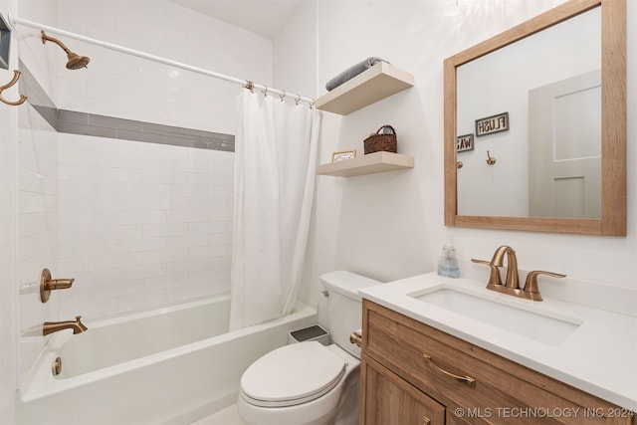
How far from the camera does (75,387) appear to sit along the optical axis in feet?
3.71

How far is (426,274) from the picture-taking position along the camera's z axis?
3.85 feet

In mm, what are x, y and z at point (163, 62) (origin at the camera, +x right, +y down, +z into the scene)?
(-851, -826, 1458)

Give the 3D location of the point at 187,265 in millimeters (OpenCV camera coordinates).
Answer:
(-1038, 418, 2104)

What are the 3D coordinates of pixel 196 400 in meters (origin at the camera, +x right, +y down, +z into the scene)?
(-0.66, 1.02, 1.44)

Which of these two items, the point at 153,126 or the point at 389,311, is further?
the point at 153,126

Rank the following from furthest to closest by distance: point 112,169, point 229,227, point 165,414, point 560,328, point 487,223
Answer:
1. point 229,227
2. point 112,169
3. point 165,414
4. point 487,223
5. point 560,328

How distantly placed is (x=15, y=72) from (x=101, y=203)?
115cm

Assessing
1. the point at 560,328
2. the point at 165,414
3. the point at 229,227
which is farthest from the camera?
the point at 229,227

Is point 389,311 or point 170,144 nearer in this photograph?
point 389,311

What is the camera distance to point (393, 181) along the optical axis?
1405 mm

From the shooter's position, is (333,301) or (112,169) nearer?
(333,301)

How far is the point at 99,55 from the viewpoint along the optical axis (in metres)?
1.77

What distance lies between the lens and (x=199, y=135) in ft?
7.07

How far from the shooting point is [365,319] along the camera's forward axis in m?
0.94

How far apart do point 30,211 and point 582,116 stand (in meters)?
2.17

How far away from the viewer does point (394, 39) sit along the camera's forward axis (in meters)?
1.40

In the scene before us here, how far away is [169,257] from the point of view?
204 centimetres

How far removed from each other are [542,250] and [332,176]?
1.19 metres

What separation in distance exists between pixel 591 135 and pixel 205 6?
256cm

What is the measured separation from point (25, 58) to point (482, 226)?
2.06 m

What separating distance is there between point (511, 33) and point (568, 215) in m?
0.68

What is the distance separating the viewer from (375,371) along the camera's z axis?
0.90m
